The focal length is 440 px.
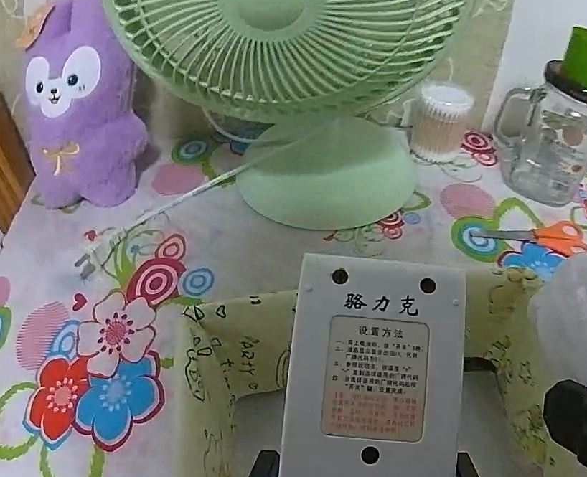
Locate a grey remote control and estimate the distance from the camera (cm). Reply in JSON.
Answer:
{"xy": [373, 412], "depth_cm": 9.6}

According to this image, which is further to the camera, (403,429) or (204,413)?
(204,413)

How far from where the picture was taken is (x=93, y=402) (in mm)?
281

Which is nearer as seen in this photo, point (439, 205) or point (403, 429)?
point (403, 429)

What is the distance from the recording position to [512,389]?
0.746 ft

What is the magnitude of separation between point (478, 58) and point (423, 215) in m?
0.214

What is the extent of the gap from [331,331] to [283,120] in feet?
0.754

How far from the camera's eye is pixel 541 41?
16.46 inches

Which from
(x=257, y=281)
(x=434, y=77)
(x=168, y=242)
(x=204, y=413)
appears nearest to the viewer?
(x=204, y=413)

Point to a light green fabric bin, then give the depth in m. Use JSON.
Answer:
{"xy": [227, 351], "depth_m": 0.230}

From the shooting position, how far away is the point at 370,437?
94mm

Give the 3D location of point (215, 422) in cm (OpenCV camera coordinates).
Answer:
(-4.1, 8.8, 20.2)

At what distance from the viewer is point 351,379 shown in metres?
0.100

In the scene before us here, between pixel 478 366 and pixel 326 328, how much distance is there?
21.0cm

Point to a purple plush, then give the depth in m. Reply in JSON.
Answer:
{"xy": [82, 106], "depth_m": 0.365}

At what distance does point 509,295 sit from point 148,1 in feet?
0.868

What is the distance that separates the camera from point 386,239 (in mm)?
373

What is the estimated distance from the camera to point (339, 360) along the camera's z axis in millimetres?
103

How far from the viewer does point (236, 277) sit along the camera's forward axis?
35.1cm

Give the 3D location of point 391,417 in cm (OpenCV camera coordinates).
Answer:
(2.3, 4.2, 9.5)
